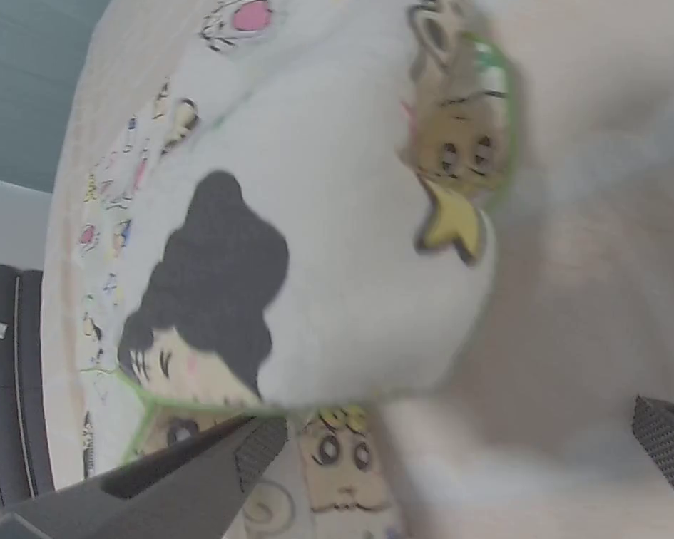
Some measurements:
Input: The spot at 594,386 — depth in m?
Output: 0.076 m
Input: Is the spot at 221,488 less than 0.04 m out from the lens?
Output: no
Input: What's the z-distance of the spot at 605,39 from the camera in m?
Output: 0.077 m
Input: From the camera, how far is the spot at 165,313 in m?
Output: 0.080 m
Input: How far from the spot at 221,488 is the spot at 165,313 in m?
Output: 0.038 m
Input: Next, the distance between the spot at 594,386 and the spot at 671,66. Use m.
Output: 0.093 m
